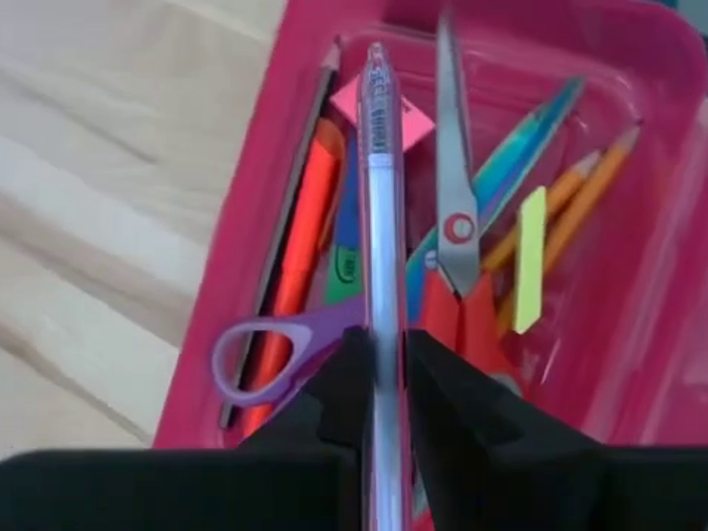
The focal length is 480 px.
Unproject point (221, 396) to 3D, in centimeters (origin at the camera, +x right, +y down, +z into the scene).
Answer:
(-5.0, 4.9, 17.9)

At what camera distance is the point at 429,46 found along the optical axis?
19.3 centimetres

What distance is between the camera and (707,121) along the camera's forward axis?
0.550 feet

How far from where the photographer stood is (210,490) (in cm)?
3.6

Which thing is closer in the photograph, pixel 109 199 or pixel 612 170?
pixel 612 170

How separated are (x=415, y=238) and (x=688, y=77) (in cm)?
10.2

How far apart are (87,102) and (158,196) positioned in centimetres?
6.2

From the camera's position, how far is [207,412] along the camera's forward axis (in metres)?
0.186

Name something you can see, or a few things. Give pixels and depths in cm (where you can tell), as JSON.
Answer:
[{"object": "thin clear pen", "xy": [381, 193]}, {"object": "shaft", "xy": [384, 347], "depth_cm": 10.4}]

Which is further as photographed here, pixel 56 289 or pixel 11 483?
pixel 56 289

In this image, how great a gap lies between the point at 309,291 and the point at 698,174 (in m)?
0.150

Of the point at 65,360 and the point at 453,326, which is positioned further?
the point at 65,360

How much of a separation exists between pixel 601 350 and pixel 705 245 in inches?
2.04

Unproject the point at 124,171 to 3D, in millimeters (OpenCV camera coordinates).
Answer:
(-109, -44, 224)

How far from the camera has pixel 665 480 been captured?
36mm

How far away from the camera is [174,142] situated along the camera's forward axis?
8.66 inches

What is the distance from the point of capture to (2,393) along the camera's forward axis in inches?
9.19

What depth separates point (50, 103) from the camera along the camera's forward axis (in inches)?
9.22
